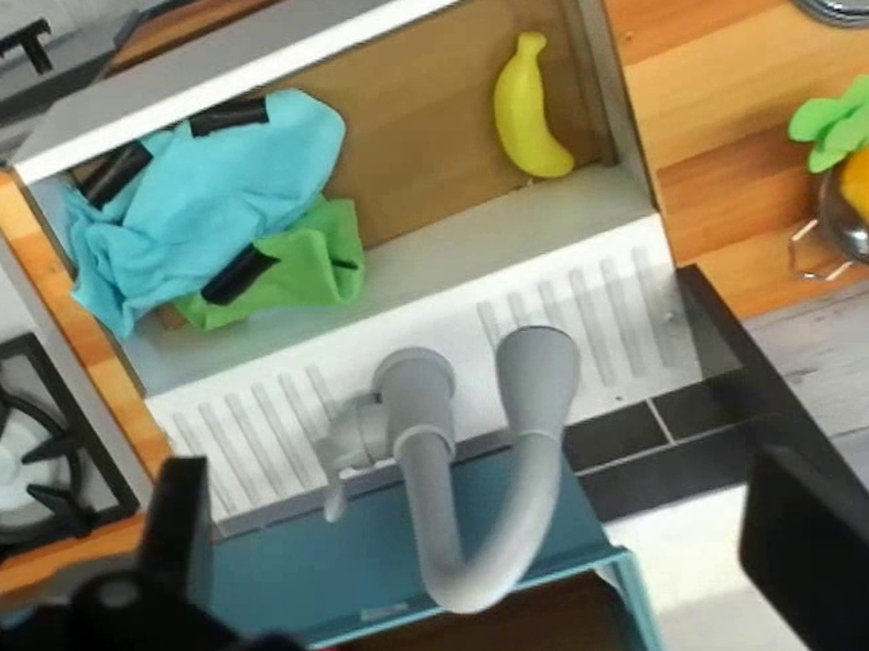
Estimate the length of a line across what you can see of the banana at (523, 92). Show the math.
Physical size ≈ 8.2 cm
Endpoints: (512, 45), (543, 179)
Apparent size = √((543 - 512)² + (179 - 45)²) = 138 px
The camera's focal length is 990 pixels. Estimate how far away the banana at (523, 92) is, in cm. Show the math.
Distance from the camera = focal length · physical size / apparent size = 990 · 8.2 / 138 = 58.8 cm
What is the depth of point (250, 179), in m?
0.600
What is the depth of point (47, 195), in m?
0.585
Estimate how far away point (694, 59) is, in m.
0.496
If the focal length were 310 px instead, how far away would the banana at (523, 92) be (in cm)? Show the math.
Distance from the camera = focal length · physical size / apparent size = 310 · 8.2 / 138 = 18.4 cm
